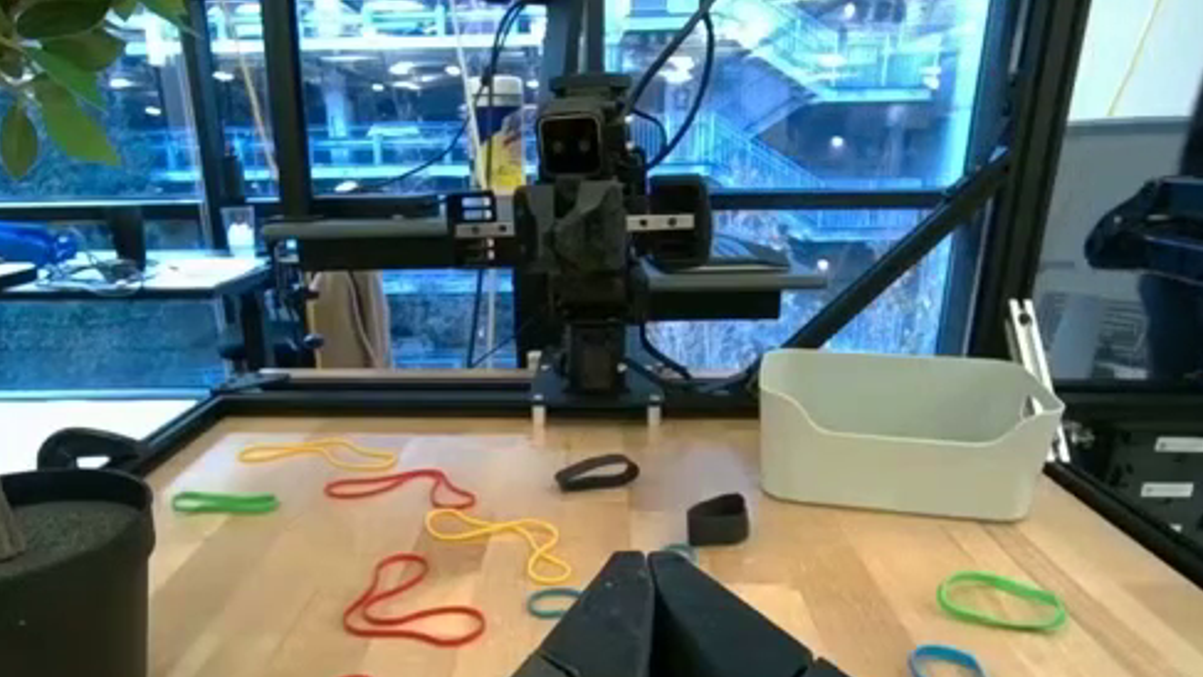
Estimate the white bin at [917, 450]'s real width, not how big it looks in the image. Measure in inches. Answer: 7.1 in.
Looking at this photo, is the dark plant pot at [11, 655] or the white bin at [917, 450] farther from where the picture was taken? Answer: The white bin.
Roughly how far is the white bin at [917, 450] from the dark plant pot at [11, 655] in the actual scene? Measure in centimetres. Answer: 51.1 cm.
